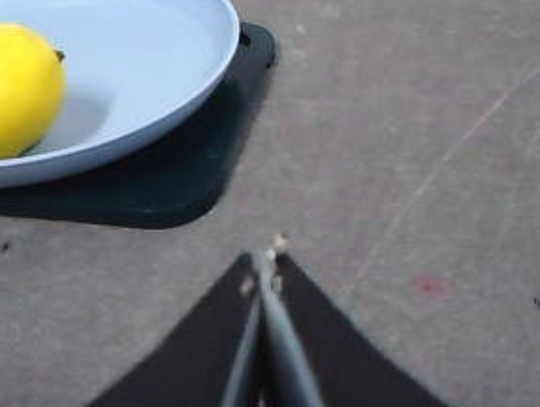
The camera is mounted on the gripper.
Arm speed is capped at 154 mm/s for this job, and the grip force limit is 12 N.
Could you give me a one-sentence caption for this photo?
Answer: A robot gripper points at a worn grey surface near a pale blue dish with a rounded yellow object in it.
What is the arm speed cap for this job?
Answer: 154 mm/s
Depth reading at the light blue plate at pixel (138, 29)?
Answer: Around 43.7cm
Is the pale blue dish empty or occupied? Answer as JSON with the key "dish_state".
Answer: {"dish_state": "occupied"}
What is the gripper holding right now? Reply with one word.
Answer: Nothing
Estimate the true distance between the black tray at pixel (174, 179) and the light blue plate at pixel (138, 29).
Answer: Around 12.3cm
